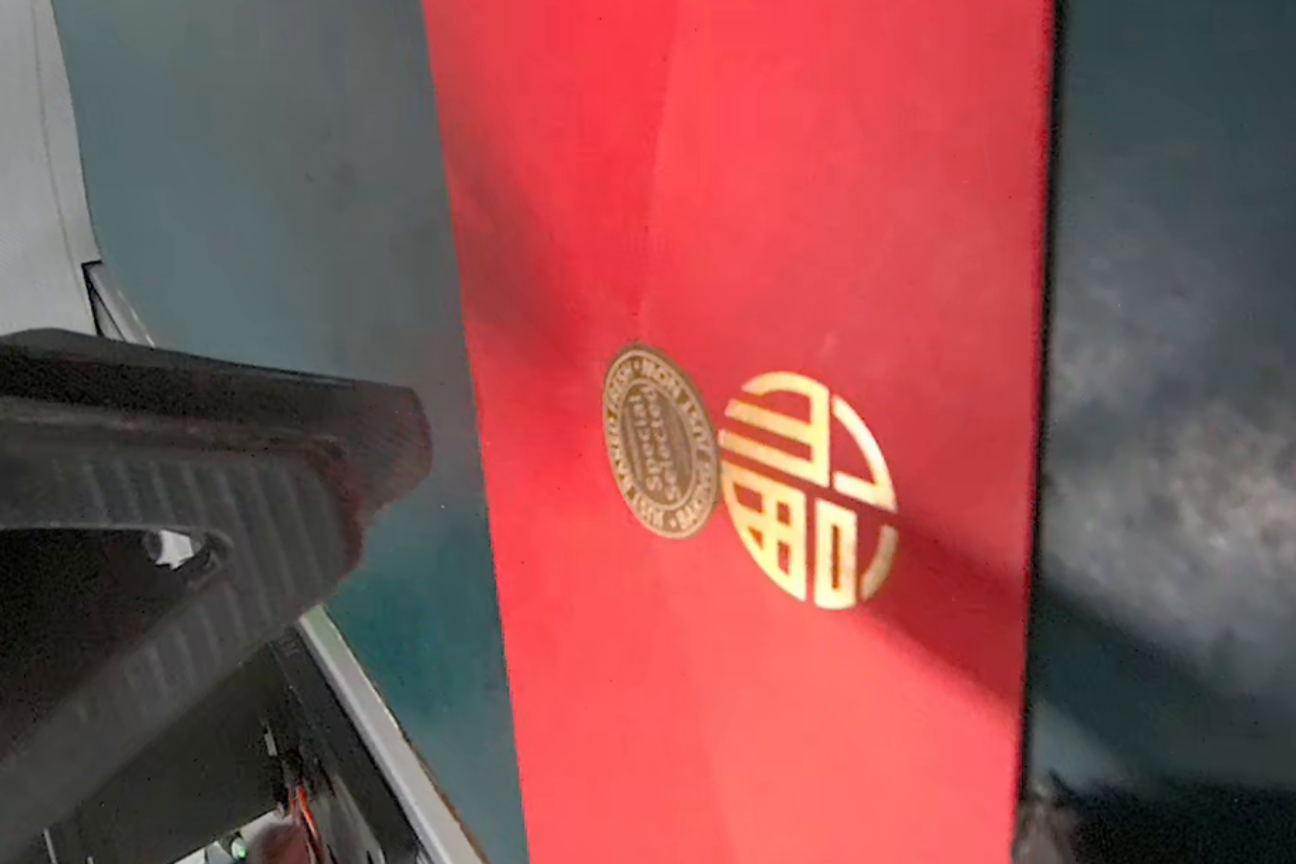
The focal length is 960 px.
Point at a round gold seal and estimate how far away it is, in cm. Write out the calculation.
Pixel: (654, 418)
Edges: (646, 346), (674, 538)
Apparent span = sqrt((674 - 646)^2 + (538 - 346)^2) = 194 px
Real span: about 2.5 cm
Depth = focal length * real span / apparent span = 960 * 2.5 / 194 = 12.4 cm
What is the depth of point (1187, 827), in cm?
8.2
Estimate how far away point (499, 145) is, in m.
0.15
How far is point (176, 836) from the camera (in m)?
0.30
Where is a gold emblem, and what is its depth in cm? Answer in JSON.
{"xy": [806, 508], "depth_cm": 11.1}
